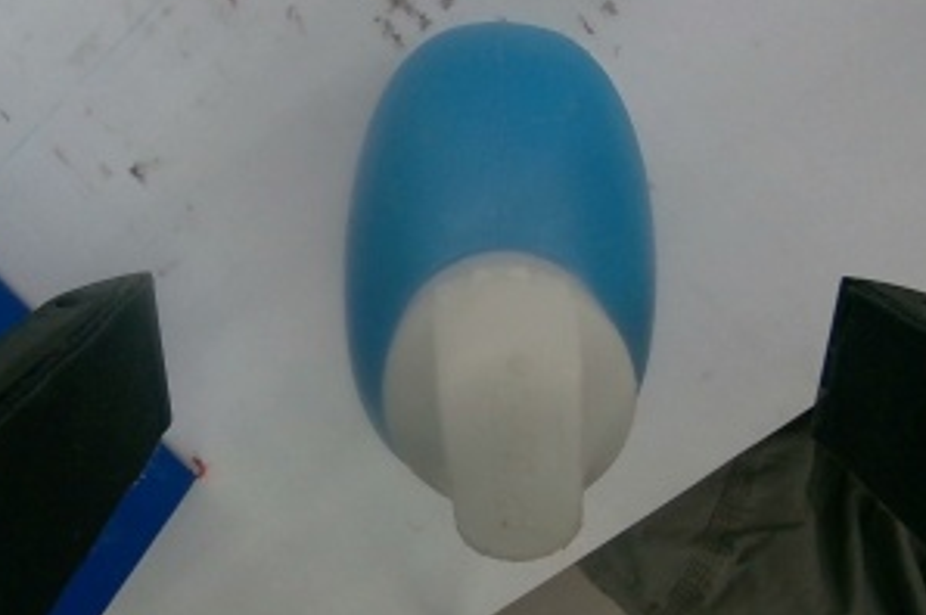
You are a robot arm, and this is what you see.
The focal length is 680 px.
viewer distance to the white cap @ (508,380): 8.1 cm
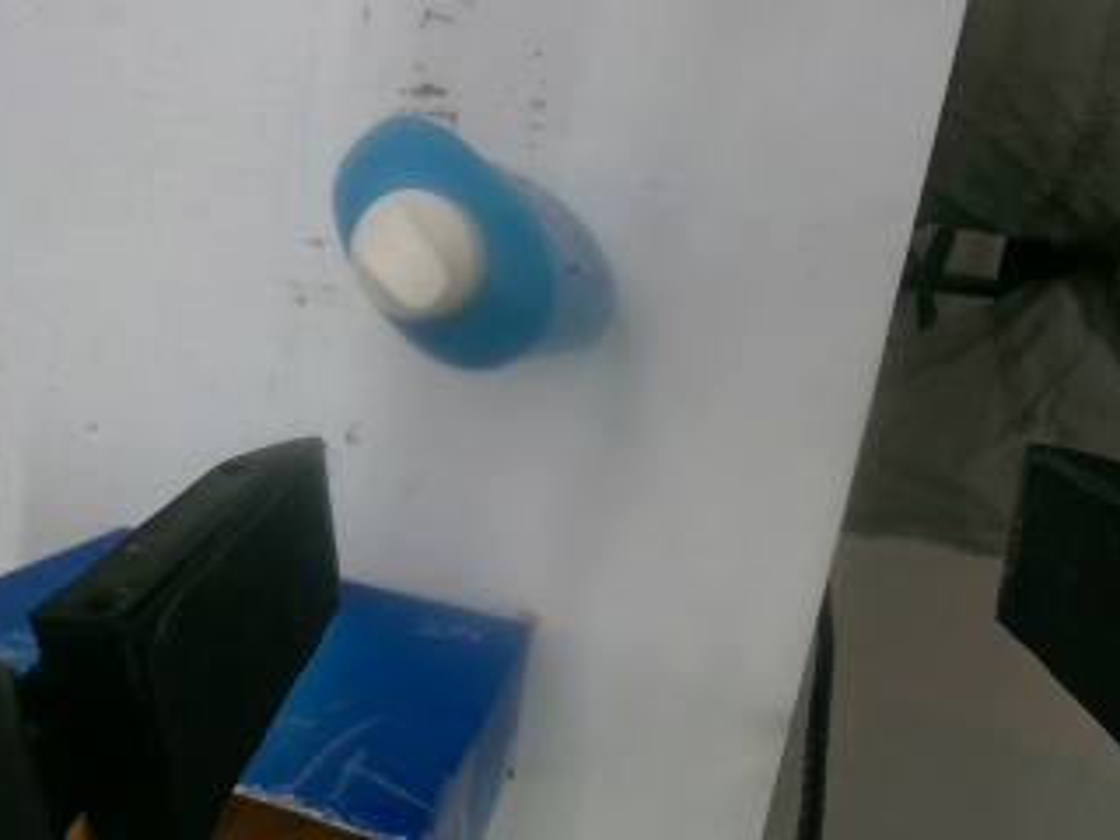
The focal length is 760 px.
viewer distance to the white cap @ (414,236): 18.6 cm
